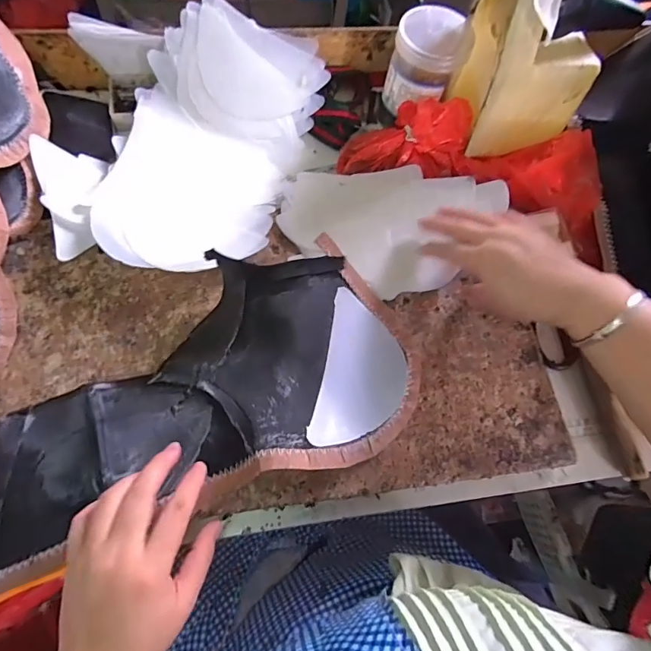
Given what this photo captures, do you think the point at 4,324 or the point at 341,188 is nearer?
the point at 4,324

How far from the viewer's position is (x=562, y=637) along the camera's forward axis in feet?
0.716

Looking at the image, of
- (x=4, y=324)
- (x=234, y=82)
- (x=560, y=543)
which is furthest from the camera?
(x=560, y=543)

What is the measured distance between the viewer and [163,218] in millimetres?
416

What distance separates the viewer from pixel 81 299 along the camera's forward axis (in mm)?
397

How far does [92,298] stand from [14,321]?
68 millimetres

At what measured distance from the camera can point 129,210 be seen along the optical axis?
417 millimetres

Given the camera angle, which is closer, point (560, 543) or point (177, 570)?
point (177, 570)

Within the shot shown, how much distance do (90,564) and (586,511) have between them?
77.5cm

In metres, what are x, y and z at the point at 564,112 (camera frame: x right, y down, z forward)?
(0.276, -0.248, 0.487)

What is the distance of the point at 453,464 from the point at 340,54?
0.513 m

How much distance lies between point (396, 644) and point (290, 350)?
219 mm

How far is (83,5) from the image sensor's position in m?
1.326

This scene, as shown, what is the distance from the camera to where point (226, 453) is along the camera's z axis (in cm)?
36.2

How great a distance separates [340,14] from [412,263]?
1513 mm

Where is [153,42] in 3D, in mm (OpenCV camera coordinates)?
(-208, -343, 490)

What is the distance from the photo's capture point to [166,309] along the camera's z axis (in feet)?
1.324

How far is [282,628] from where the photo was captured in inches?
14.42

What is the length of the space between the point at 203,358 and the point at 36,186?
26.7 cm

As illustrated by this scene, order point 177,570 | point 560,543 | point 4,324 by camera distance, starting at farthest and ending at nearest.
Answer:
1. point 560,543
2. point 4,324
3. point 177,570

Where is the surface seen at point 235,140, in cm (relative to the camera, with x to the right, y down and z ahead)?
(-11.1, -22.9, 50.8)

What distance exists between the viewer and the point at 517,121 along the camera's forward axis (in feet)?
1.595

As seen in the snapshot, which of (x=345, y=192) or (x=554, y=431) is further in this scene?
(x=345, y=192)
